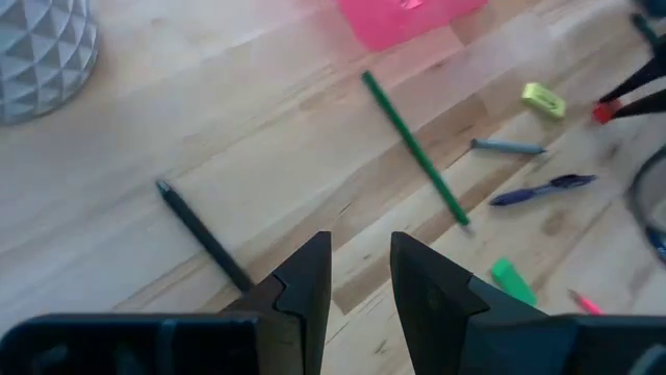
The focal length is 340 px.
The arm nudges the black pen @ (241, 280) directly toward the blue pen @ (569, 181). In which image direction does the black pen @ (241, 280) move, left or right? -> Right.
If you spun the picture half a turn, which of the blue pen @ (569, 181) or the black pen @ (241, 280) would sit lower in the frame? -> The blue pen.
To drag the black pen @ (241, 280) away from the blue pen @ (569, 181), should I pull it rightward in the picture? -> No.
